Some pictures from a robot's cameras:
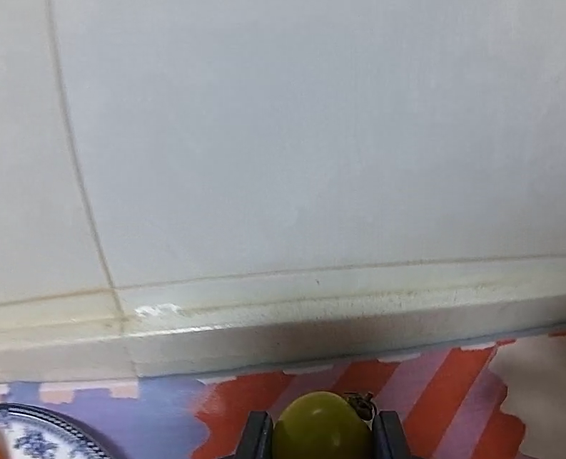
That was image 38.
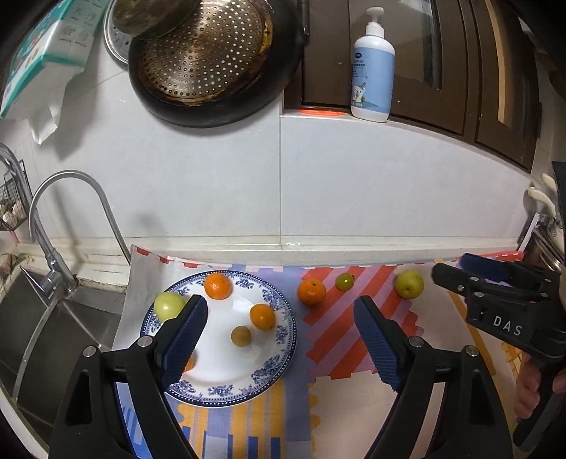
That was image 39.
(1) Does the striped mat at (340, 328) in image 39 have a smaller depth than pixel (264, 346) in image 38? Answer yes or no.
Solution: No.
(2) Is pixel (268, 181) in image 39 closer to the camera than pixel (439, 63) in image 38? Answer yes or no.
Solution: No.
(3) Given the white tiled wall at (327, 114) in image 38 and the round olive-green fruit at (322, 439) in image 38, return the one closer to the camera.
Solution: The round olive-green fruit.
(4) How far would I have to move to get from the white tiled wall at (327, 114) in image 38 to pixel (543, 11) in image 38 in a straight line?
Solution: 109 mm.
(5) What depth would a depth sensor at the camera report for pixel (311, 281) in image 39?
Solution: 308 mm.
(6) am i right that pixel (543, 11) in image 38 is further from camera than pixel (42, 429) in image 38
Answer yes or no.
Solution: No.
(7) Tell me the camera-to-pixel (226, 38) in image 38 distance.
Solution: 152 mm.
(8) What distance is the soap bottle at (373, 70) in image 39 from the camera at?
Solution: 203 mm.
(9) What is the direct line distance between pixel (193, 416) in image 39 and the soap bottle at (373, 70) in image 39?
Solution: 482 mm.
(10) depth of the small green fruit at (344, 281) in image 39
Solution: 324 mm.
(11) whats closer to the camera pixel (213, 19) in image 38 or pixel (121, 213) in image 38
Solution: Pixel (213, 19) in image 38.
